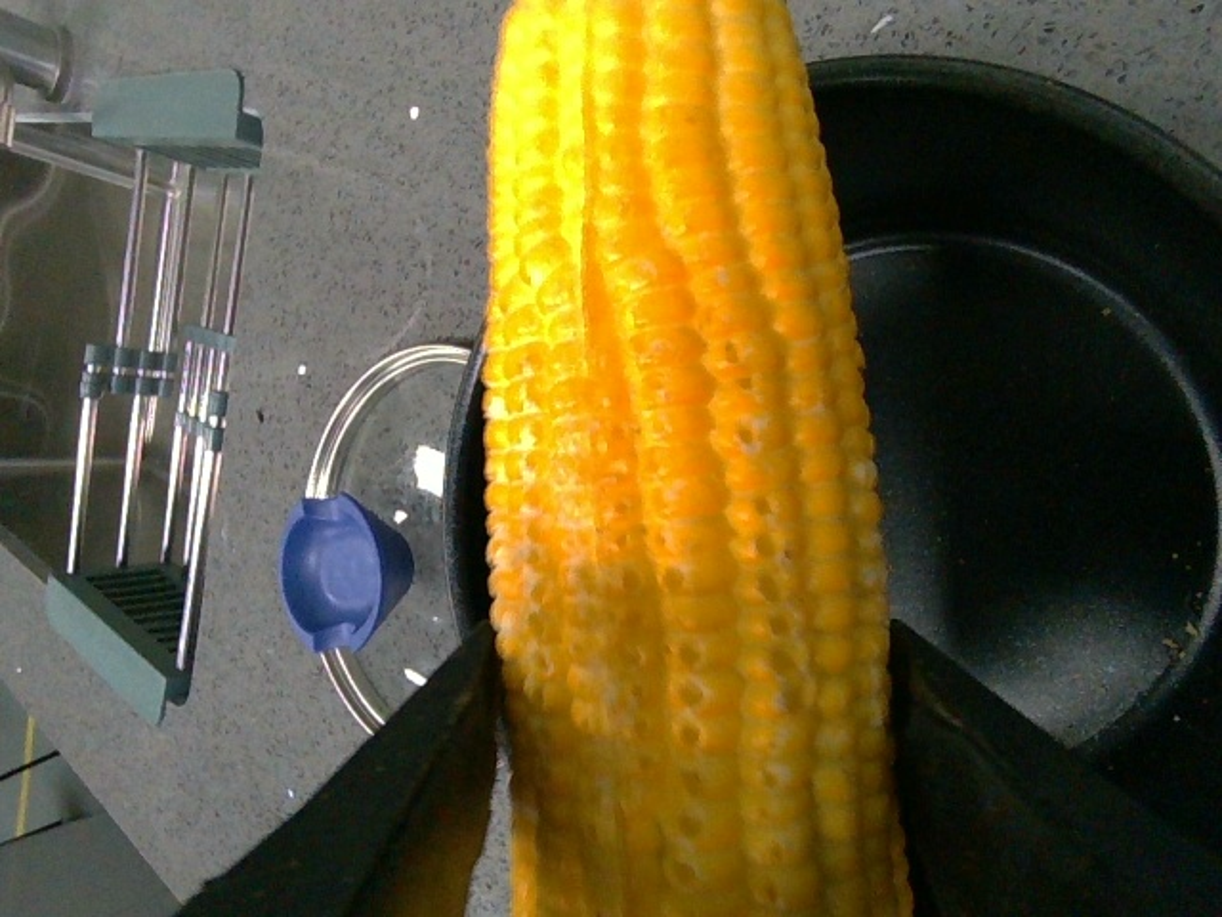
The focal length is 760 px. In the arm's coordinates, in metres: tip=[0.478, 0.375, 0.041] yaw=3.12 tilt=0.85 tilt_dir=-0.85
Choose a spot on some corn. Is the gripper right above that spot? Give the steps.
Corn: pixel (678, 480)
Going straight down, the gripper lands at: (671, 638)
Error right in the image ≈ 0.013 m
Error up in the image ≈ 0.020 m
Image right, in the arm's axes = (cos(yaw), sin(yaw)) = (cos(3.12), sin(3.12)) = (-1.000, 0.022)
Image up, in the arm's axes = (-sin(yaw), cos(yaw)) = (-0.022, -1.000)
Move = error right × image right + error up × image up = 0.013 × (-1.000, 0.022) + 0.020 × (-0.022, -1.000) = (-0.013, -0.020) m
Target = tip + move = (0.478, 0.375) + (-0.013, -0.020) = (0.465, 0.355) m
Distance to move = √((-0.013)² + (-0.020)²) = 0.024 m
Lined up (within 0.02 m)? 0.024 ≥ 0.02, so no
